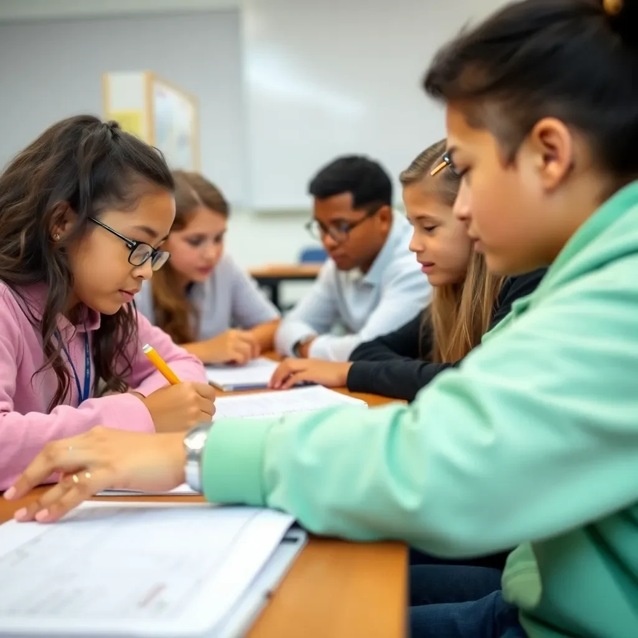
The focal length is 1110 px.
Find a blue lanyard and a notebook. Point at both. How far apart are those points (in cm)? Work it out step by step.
Blue lanyard: at (86, 369), depth: about 179.1 cm
Notebook: at (282, 402), depth: about 180.2 cm
Offset in the image plane: about 31.9 cm
Depth offset = 180.2 - 179.1 = 1.1 cm
Straight-line distance = sqrt(offset in the image plane^2 + depth offset^2) = sqrt(31.9^2 + 1.1^2) = 31.9 cm
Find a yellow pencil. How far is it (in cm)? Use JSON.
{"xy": [161, 364], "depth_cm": 166.3}
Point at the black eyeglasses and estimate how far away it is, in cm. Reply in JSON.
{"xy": [139, 250], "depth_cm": 171.6}
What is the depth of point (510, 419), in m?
1.112
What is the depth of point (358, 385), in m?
1.948
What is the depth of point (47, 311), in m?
1.643
